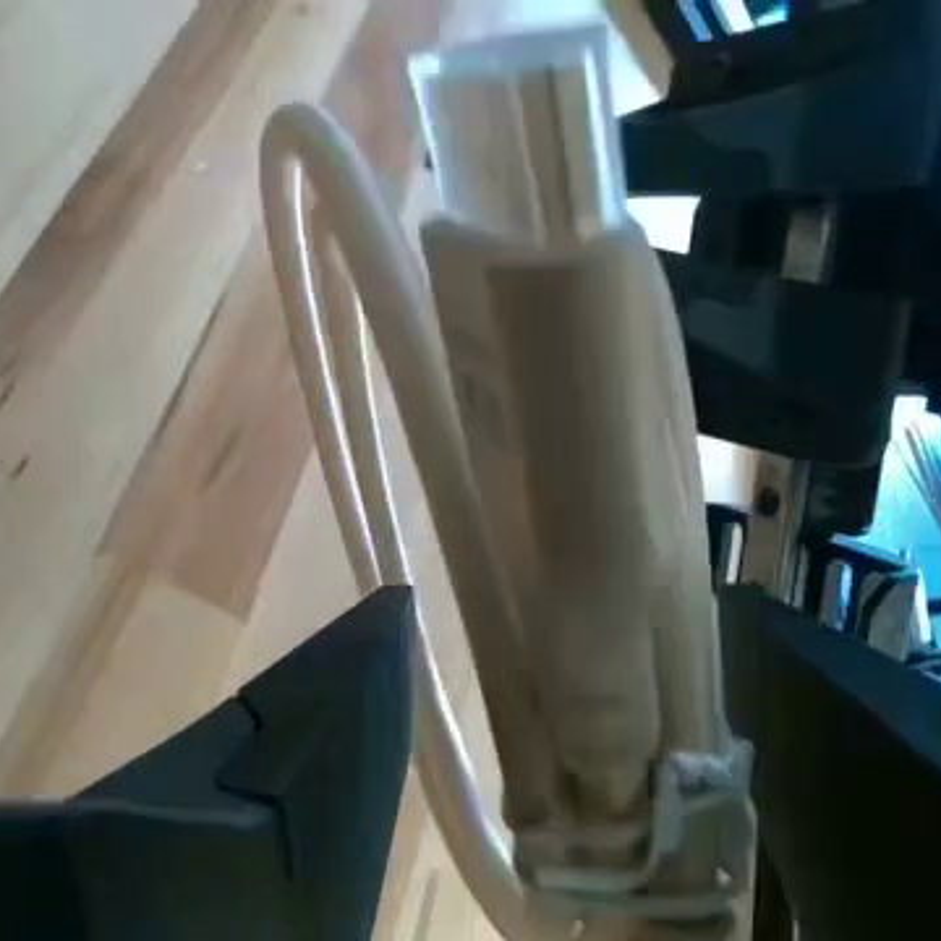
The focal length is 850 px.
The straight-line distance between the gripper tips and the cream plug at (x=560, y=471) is 36 millimetres.
